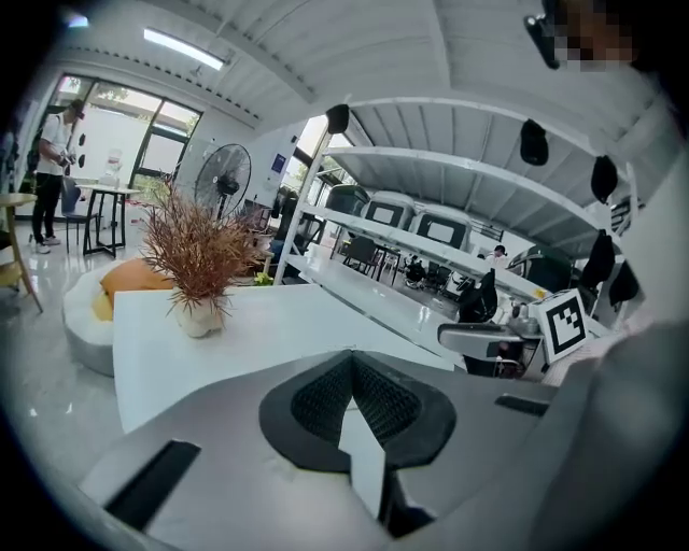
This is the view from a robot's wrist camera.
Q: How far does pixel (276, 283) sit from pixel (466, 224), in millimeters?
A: Roughly 1244 mm.
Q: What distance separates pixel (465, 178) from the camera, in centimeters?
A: Roughly 66.7 cm.
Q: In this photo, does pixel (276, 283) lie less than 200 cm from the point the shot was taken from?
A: Yes.
